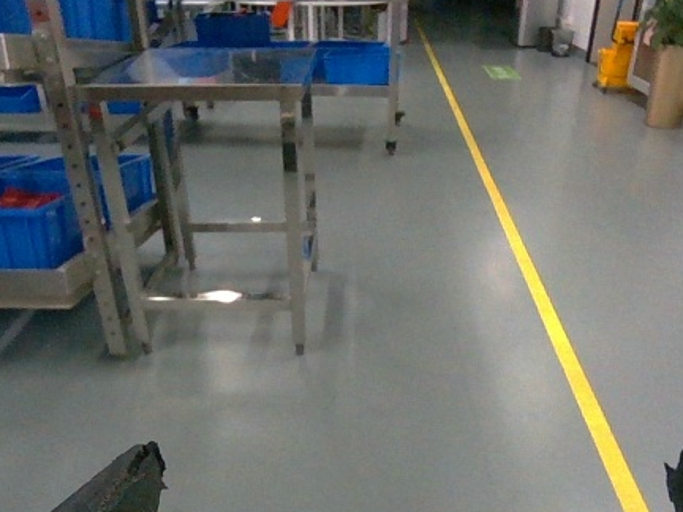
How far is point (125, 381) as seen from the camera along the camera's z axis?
1780 millimetres

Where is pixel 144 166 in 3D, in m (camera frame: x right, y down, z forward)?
(-0.718, -0.321, 2.379)

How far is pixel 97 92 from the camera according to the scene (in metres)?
1.554

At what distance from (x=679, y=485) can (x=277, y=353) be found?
6.032 feet

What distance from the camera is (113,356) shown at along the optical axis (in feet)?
6.214

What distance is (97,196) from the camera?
1667mm

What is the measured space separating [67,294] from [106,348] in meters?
0.363

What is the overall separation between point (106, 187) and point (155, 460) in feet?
5.540

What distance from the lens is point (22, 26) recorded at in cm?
180.9

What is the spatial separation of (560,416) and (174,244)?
1476 millimetres

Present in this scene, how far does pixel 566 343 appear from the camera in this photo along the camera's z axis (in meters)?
1.934

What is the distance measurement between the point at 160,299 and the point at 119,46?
2.640 feet

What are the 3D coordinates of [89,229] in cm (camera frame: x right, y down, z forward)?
(-65.6, -6.4, 168.1)

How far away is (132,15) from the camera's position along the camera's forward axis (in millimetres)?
2056

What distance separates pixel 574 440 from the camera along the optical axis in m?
1.528

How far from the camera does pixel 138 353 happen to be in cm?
191.1

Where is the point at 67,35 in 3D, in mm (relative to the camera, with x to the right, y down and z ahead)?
(-751, -600, 1820)
